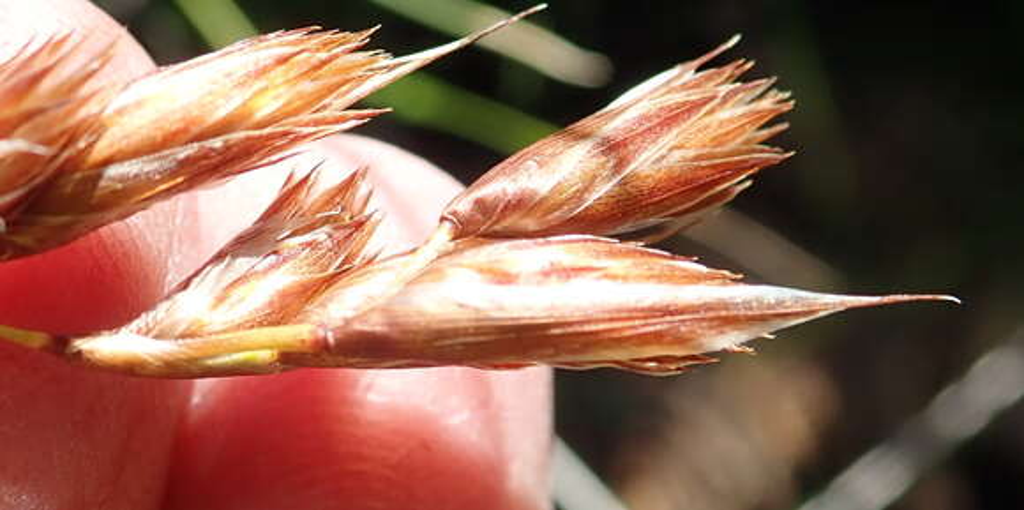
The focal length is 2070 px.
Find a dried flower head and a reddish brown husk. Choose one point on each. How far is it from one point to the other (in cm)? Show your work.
Dried flower head: pixel (634, 161), depth ≈ 8.4 cm
Reddish brown husk: pixel (565, 311), depth ≈ 7.6 cm
Offset across the image ≈ 0.7 cm
Depth offset = 8.4 − 7.6 = 0.8 cm
Distance = √(offset across the image² + depth offset²) = √(0.7² + 0.8²) = 1.1 cm
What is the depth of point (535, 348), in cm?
7.6
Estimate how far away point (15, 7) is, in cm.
9.1
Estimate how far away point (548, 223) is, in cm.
8.3
